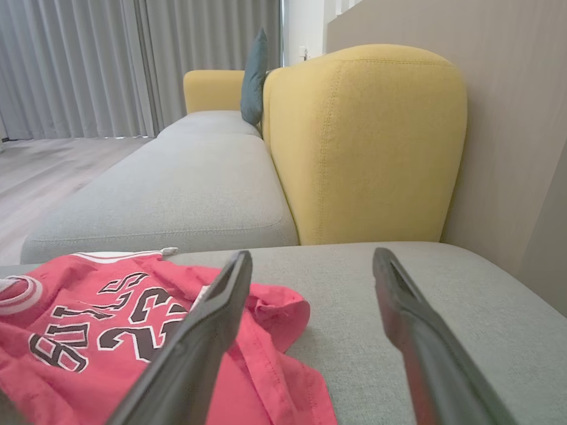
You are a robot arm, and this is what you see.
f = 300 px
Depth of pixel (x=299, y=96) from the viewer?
713 millimetres

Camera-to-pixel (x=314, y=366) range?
261 millimetres

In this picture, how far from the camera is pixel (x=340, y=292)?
360 millimetres

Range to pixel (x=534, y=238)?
451 millimetres

